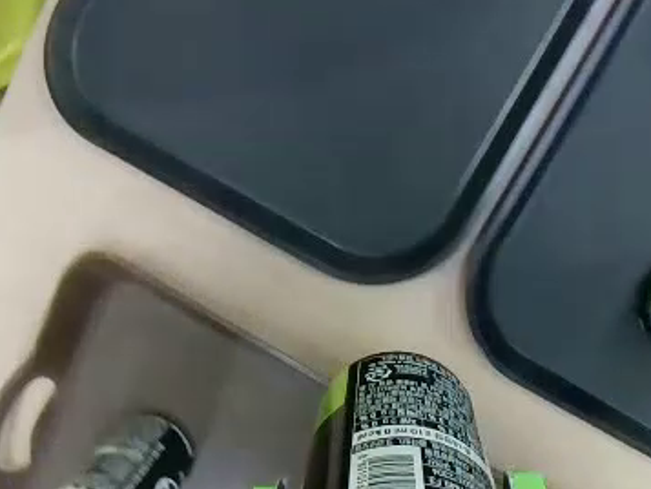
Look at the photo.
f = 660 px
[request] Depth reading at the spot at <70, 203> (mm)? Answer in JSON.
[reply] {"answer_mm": 375}
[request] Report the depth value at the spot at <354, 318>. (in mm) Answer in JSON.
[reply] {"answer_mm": 371}
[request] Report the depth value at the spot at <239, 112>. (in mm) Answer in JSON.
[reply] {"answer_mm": 356}
